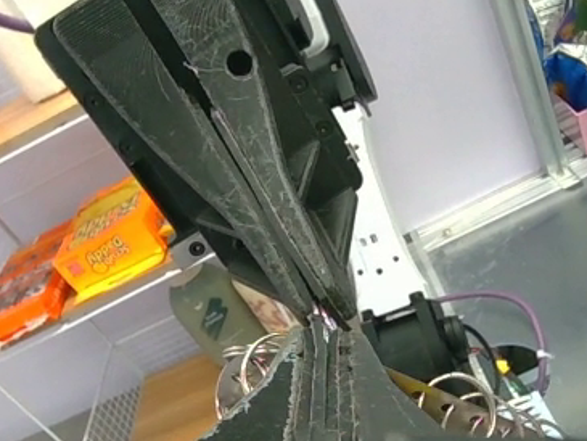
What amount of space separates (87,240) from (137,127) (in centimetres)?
44.6

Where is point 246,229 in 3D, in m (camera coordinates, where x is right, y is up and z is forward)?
(-0.012, -0.003, 0.170)

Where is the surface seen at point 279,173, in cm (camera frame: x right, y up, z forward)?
(-0.4, 1.3, 17.3)

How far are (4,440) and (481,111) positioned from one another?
34.07 inches

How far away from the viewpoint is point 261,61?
20.0 cm

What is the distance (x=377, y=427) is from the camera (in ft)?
0.28

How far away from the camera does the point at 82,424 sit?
894mm

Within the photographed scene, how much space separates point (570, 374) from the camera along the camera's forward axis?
1.887 ft

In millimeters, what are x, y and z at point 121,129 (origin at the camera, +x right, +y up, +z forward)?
(-52, 27, 199)

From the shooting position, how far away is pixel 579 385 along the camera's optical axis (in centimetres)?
56.1

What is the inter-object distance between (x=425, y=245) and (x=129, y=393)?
44.6 cm

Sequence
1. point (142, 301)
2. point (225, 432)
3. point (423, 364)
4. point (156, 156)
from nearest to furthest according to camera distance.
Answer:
point (225, 432) < point (156, 156) < point (423, 364) < point (142, 301)

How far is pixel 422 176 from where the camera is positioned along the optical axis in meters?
0.83

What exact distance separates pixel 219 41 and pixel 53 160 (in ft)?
1.97

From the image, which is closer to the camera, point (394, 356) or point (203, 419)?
point (394, 356)

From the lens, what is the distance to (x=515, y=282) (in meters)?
0.70

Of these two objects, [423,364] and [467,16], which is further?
[467,16]

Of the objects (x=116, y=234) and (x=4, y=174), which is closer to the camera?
(x=116, y=234)

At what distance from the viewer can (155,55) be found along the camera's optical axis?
0.611 feet

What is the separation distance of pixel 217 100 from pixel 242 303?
0.59m

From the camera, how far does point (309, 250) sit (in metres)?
0.16

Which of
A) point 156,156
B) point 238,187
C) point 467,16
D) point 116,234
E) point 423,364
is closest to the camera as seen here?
point 238,187
